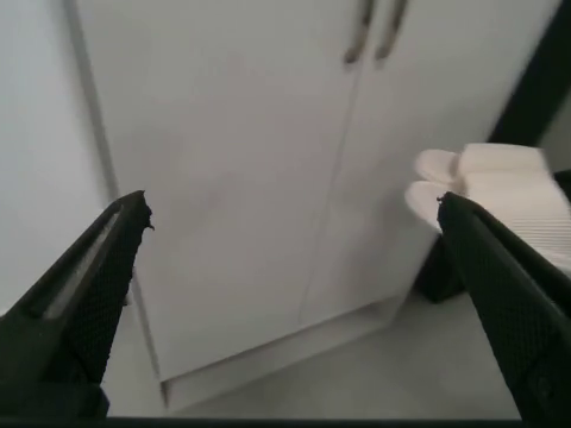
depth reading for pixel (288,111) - 32.7 centimeters.
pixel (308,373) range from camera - 76.4 centimeters.
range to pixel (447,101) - 44.8 centimeters.
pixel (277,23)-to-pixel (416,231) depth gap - 32.3 centimeters.
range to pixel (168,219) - 32.0 centimeters.
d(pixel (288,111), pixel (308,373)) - 59.7 centimeters.
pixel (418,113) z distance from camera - 42.9 centimeters.
